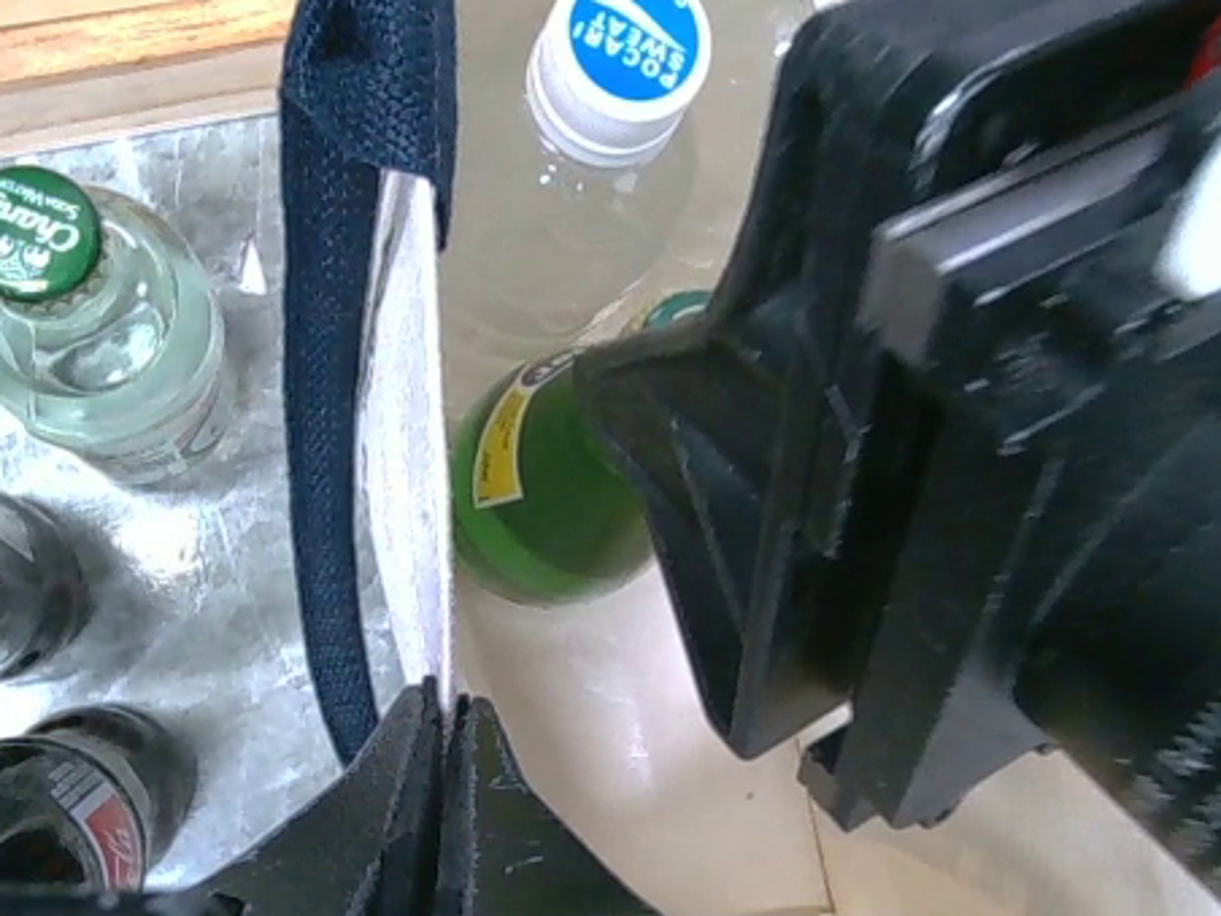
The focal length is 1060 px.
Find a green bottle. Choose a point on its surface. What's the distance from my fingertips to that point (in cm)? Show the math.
Where the fingertips would meet: at (454, 716), depth: about 14.9 cm
Green bottle: at (549, 530), depth: about 27.5 cm
Ahead = object depth - fingertip depth = 27.5 - 14.9 = 12.6 cm
Right of the fingertips: about 2.0 cm
Down from the fingertips: about -3.3 cm
Straight-line distance = sqrt(ahead^2 + right^2 + down^2) = sqrt(12.6^2 + 2.0^2 + (-3.3)^2) = 13.2 cm
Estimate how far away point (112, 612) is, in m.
0.368
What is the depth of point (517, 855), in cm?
8.8
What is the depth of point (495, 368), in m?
0.287
